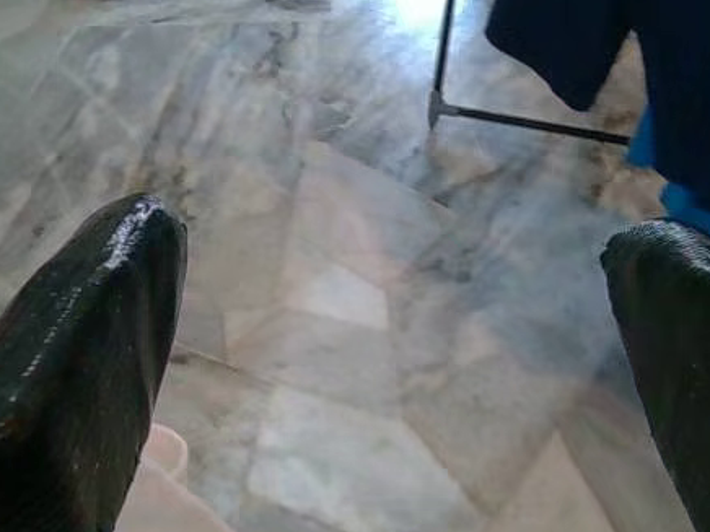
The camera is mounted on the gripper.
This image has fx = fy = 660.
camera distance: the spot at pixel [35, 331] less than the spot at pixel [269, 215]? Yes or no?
yes
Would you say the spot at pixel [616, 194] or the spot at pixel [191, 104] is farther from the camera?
the spot at pixel [191, 104]
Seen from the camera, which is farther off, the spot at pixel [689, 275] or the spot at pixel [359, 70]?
the spot at pixel [359, 70]
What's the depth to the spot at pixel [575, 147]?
119.7 cm
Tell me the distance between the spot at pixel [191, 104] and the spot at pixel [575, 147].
74.6 cm
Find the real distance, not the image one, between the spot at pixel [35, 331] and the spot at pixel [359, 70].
137.9 cm
